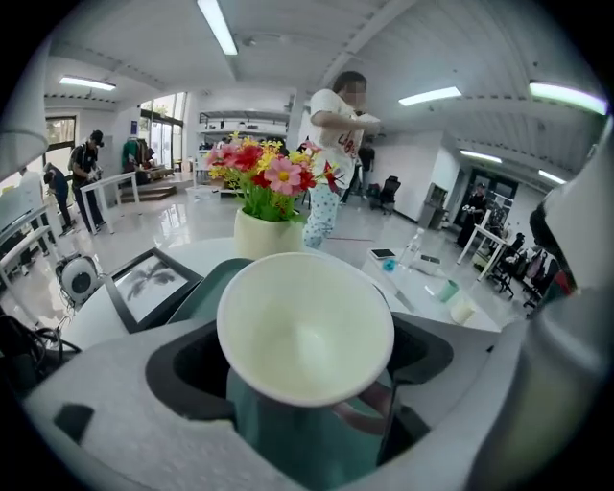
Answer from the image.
distance camera pixel <247, 253>
0.7 ft
distance camera pixel <393, 185>
11.8 ft
distance camera pixel <332, 211>
2.9 ft
distance camera pixel <210, 128>
7.1 ft
distance camera pixel <212, 206>
7.5 ft
